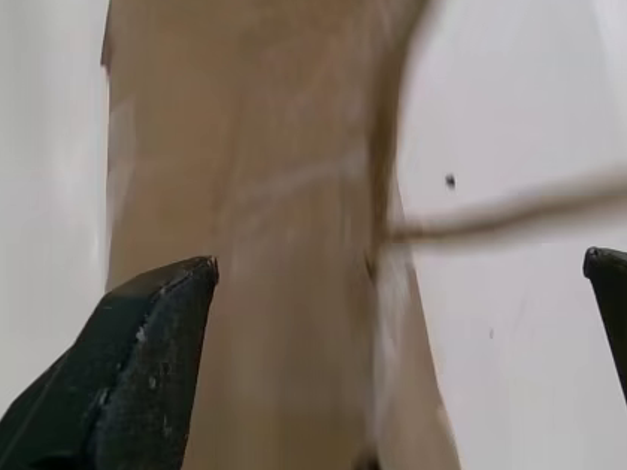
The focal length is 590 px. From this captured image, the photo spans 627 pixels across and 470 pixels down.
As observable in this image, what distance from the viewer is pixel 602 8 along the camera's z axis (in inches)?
13.81

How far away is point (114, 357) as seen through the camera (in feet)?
0.226

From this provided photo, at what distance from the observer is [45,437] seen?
61mm

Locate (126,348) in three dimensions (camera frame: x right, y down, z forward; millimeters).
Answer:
(-22, 13, 70)

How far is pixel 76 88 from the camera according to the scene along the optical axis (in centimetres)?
20.6

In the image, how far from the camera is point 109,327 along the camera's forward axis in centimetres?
7.4

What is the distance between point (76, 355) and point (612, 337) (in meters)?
0.080

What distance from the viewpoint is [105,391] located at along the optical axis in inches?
2.55

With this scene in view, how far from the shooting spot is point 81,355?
0.228 feet

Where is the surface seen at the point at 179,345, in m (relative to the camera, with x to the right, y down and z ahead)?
(-0.019, 0.016, 0.086)

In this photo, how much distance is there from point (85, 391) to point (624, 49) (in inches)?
15.15

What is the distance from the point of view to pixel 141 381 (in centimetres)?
7.2

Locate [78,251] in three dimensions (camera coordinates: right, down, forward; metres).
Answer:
(-0.077, 0.005, 0.198)

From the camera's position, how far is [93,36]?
210 millimetres

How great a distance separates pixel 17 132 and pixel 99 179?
30 mm
